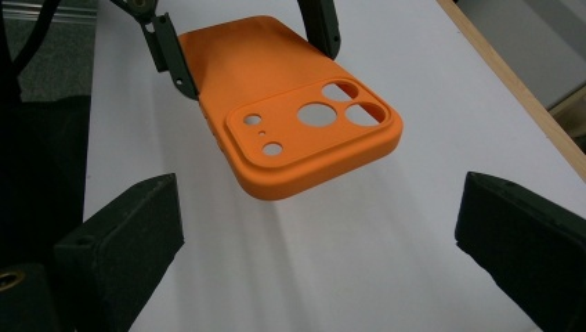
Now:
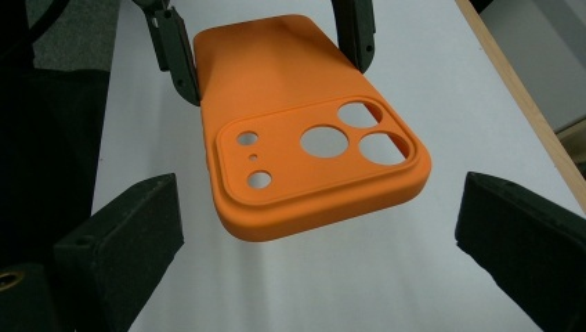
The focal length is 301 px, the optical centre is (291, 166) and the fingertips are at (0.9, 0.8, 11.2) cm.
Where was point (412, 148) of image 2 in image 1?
[387, 112]
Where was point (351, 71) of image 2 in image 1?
[324, 58]
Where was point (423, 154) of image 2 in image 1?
[396, 116]
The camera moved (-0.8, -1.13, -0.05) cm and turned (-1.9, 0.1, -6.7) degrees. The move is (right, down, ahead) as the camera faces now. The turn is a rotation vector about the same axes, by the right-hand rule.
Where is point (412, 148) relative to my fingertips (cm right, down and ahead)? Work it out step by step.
Match in image 1: (387, 112)
Lens distortion: small
Corrected for the turn = (387, 112) rotated by (1.9, -0.1, 6.7) degrees = (393, 113)
Shift in y = 113 - 148 = -35 px
Pixels from centre = 113 - 166 = -53 px
Depth = (focal length * move down - pixels from centre * move ahead) / shift = (301 * (-1.13) - (-53) * (-0.05)) / (-35) = (-340.13 - 2.65) / (-35) = -342.78 / (-35) = 9.8 cm
Right of the camera = (x - centre x) * depth / focal length = (412 - 291) * 9.8 / 301 = 3.9 cm
Down from the camera = (y - centre y) * depth / focal length = (148 - 166) * 9.8 / 301 = -0.6 cm
From the fingertips = (right, down, depth) - fingertips = (3.9, -0.6, 9.8) - (0.9, 0.8, 11.2) = (3.0, -1.4, -1.4) cm
If I closed now, would that point be between the fingertips? maybe
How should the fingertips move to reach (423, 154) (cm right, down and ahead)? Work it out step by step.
Match in image 1: (396, 116)
Lens distortion: small
Corrected for the turn = (396, 116) rotated by (1.9, -0.1, 6.7) degrees = (402, 118)
Shift in y = 118 - 154 = -36 px
Pixels from centre = 118 - 166 = -48 px
Depth = (focal length * move down - pixels from centre * move ahead) / shift = (301 * (-1.13) - (-48) * (-0.05)) / (-36) = (-340.13 - 2.4) / (-36) = -342.53 / (-36) = 9.5 cm
Right of the camera = (x - centre x) * depth / focal length = (423 - 291) * 9.5 / 301 = 4.2 cm
Down from the camera = (y - centre y) * depth / focal length = (154 - 166) * 9.5 / 301 = -0.4 cm
From the fingertips = (right, down, depth) - fingertips = (4.2, -0.4, 9.5) - (0.9, 0.8, 11.2) = (3.3, -1.2, -1.7) cm
If I closed now, would that point be between the fingertips? maybe
